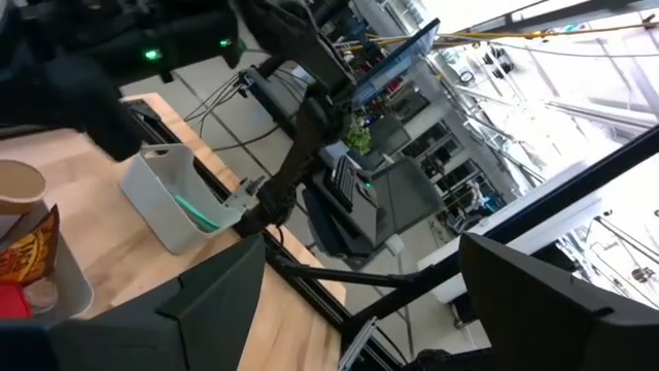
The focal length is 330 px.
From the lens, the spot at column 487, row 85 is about 4.68m away.
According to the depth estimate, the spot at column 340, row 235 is 1.95m from the camera.
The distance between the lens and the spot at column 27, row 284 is 0.35m.
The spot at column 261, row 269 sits 0.10m from the camera.
